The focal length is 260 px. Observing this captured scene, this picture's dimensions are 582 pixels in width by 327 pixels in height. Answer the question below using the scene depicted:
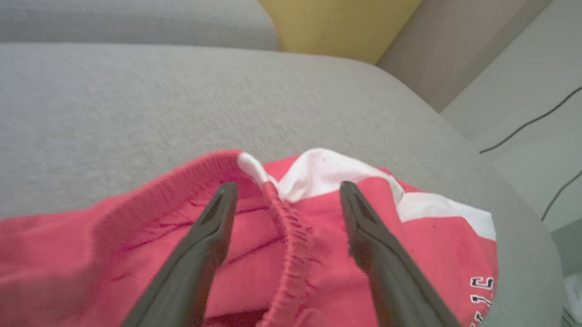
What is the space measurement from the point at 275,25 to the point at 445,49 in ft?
1.39

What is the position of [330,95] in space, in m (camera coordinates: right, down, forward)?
(0.054, -0.093, 0.354)

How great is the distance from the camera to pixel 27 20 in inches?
11.20

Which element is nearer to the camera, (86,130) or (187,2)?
(86,130)

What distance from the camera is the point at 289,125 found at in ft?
0.85

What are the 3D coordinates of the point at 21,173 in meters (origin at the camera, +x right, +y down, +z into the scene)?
(-0.140, 0.005, 0.126)

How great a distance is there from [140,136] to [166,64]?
10.8cm

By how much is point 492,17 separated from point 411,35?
172 millimetres

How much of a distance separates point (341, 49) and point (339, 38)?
3.5cm

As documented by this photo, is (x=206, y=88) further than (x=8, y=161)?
Yes

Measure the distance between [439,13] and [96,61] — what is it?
0.72 m

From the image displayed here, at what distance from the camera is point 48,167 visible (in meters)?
0.13

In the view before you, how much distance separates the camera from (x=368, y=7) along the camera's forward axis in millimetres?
567

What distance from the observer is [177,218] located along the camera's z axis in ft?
0.46

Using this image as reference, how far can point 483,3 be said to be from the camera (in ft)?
1.86

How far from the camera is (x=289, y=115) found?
0.27 m

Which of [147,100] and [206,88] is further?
[206,88]

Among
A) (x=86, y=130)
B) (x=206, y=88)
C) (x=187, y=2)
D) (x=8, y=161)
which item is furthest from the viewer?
(x=187, y=2)

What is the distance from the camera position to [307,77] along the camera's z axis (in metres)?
0.37

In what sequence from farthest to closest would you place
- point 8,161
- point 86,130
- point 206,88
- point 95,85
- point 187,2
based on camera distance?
1. point 187,2
2. point 206,88
3. point 95,85
4. point 86,130
5. point 8,161

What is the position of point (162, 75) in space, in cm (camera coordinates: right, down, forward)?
(-11.6, -8.0, 23.3)

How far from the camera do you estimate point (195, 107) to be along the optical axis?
0.22 meters

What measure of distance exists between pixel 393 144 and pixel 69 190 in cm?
31.9
